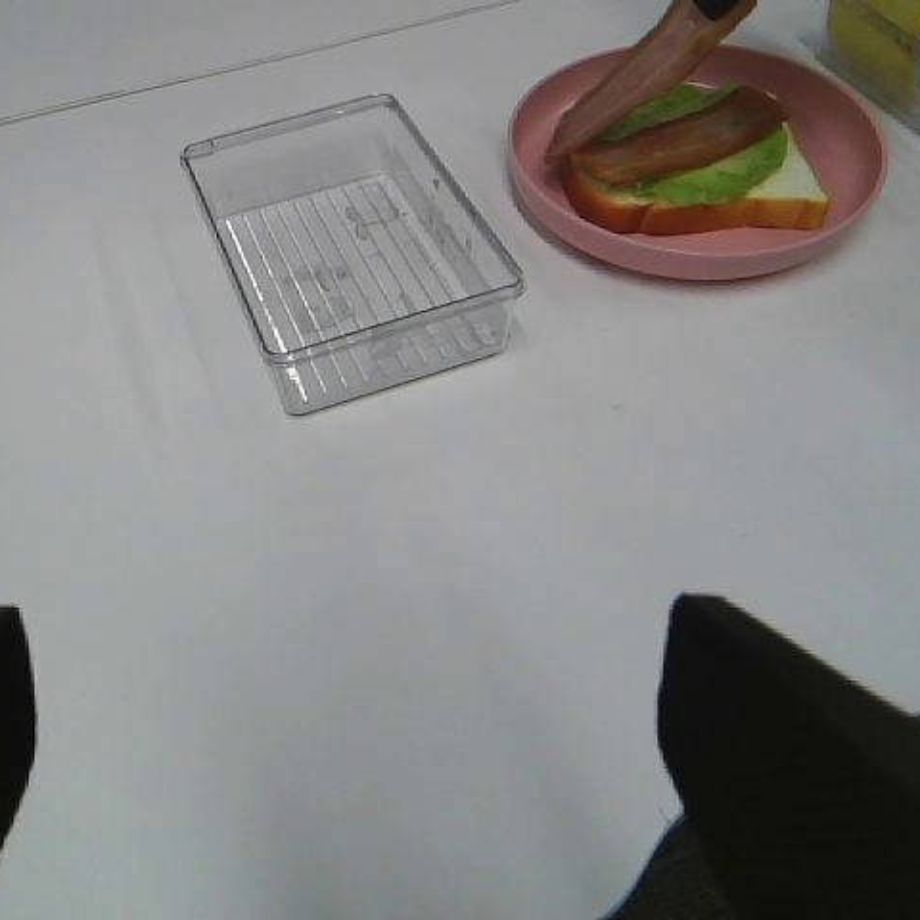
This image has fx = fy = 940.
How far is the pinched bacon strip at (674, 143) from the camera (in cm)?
56.4
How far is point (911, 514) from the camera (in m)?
0.413
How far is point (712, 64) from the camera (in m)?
0.610
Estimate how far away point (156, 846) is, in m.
0.344
